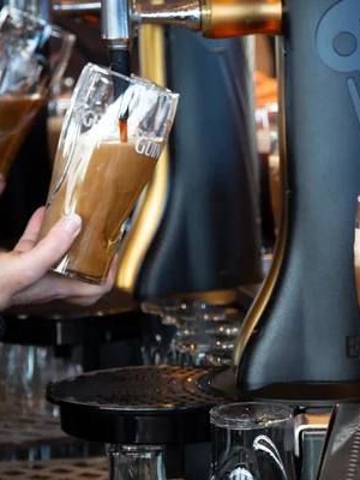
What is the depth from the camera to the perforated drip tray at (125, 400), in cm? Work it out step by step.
Opposite edges: (47, 400), (226, 400)
Physical span across the view ≈ 13.8 cm
Apparent span = 226 - 47 = 179 px
Focal length ≈ 2010 px
Distance from the camera = focal length * physical span / apparent span = 2010 * 13.8 / 179 = 155.0 cm
